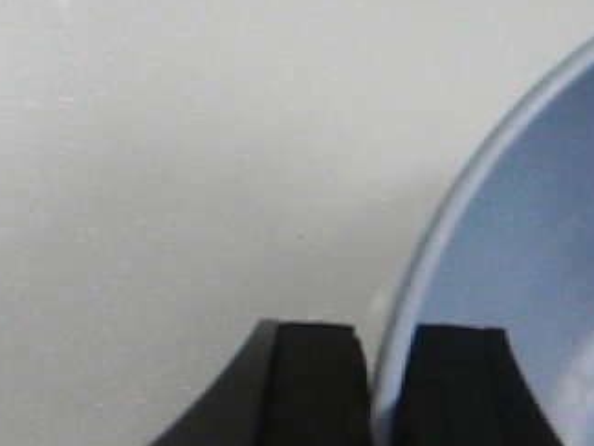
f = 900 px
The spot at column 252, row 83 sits 336 mm from the camera.
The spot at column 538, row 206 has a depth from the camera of 147 mm.
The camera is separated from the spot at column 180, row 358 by 318 mm.
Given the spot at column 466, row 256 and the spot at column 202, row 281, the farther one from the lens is the spot at column 202, row 281.
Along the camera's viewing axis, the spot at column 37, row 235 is 323 mm out.
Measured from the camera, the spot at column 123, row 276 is 322 mm away.
